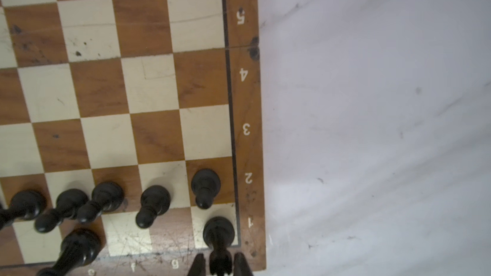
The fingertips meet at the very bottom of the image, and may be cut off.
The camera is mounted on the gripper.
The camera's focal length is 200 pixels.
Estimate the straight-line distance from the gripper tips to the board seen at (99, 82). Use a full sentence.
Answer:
Measured at the fingertips, my distance to the board seen at (99, 82) is 4.0 in.
